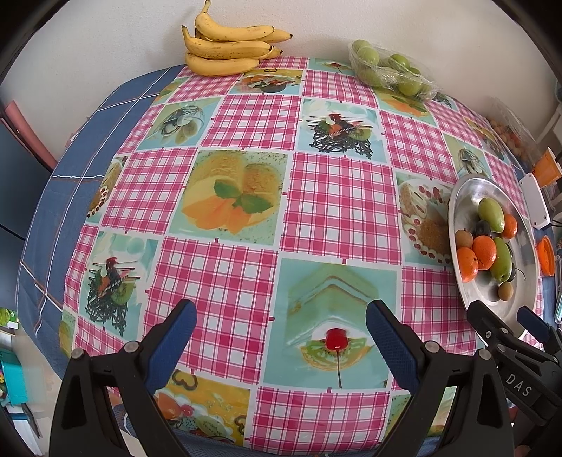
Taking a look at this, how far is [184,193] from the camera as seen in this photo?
0.741 feet

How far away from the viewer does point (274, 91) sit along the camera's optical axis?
287mm

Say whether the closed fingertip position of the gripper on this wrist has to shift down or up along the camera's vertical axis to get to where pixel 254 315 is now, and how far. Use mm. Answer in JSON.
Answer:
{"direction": "down", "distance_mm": 29}

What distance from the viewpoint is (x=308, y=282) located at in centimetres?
18.9

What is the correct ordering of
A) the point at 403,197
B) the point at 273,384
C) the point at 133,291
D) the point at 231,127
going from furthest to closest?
the point at 231,127
the point at 403,197
the point at 133,291
the point at 273,384

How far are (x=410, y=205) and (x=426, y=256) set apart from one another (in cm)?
6.2

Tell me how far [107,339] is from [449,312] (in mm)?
378

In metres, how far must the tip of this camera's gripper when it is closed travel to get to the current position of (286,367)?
0.079

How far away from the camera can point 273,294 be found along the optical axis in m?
0.186

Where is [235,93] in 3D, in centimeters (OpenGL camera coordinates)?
(-7.4, 24.4, -29.0)

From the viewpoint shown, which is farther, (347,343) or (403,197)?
(403,197)

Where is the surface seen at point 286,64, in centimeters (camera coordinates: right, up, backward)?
(1.4, 36.4, -33.4)

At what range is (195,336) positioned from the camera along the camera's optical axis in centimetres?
17.3

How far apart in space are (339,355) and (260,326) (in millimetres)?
75

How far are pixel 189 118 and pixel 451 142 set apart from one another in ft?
1.427

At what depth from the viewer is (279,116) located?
10.45 inches

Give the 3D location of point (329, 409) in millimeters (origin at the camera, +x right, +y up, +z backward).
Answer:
(44, -147, -145)

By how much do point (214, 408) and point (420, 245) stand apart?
0.263 m

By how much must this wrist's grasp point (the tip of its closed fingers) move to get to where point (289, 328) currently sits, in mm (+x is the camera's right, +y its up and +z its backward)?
(8, -39, -45)

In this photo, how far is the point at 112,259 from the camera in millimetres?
200

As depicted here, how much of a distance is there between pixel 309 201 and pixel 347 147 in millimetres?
98

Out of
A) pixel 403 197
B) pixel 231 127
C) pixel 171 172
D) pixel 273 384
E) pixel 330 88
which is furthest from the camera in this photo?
pixel 330 88

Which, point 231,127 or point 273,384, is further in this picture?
point 231,127

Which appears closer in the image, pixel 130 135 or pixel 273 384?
pixel 273 384

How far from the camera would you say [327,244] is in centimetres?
20.1

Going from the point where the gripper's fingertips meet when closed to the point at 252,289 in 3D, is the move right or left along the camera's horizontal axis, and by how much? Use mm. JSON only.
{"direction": "left", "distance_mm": 25}

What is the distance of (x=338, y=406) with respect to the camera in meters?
0.145
